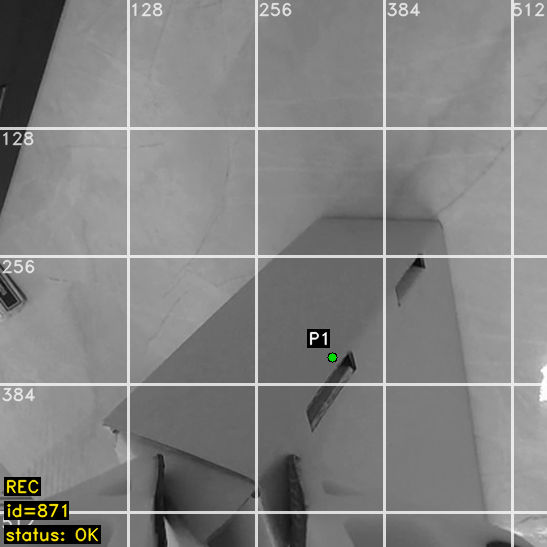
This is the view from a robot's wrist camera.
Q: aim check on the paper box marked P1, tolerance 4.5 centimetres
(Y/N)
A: Y
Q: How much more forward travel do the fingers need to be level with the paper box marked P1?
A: Around 2.3 centimetres to go.
